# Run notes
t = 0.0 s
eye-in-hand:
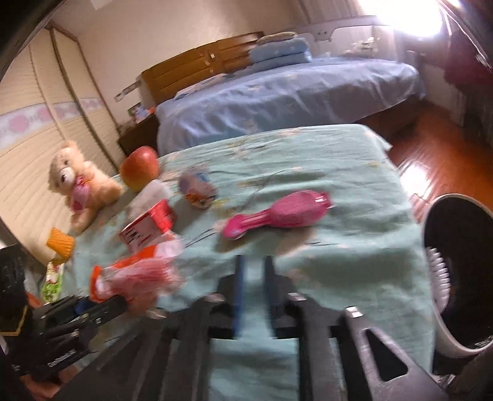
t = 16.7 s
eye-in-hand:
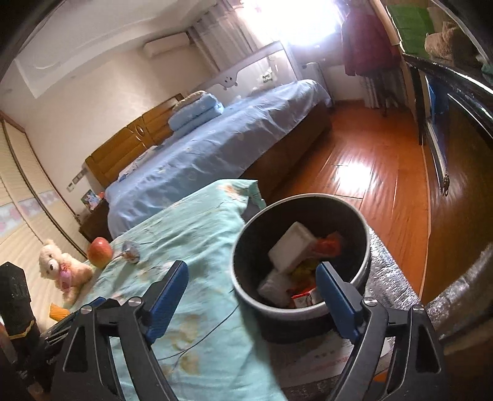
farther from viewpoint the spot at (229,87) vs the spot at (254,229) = The spot at (229,87).
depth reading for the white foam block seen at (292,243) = 29.1 centimetres.
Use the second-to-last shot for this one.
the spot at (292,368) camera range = 9.0 centimetres.
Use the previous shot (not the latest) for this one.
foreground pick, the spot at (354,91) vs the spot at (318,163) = The spot at (318,163).
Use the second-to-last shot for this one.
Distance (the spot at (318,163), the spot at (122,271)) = 24.5 centimetres.
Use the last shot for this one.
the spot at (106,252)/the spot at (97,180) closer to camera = The spot at (106,252).
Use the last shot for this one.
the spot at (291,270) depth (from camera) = 30.2 centimetres.
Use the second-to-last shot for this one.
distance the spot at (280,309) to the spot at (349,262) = 8.1 centimetres.
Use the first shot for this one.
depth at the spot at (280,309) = 7.6 centimetres.
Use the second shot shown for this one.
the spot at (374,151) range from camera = 102.2 centimetres.
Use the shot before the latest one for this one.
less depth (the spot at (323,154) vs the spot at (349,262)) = The spot at (349,262).
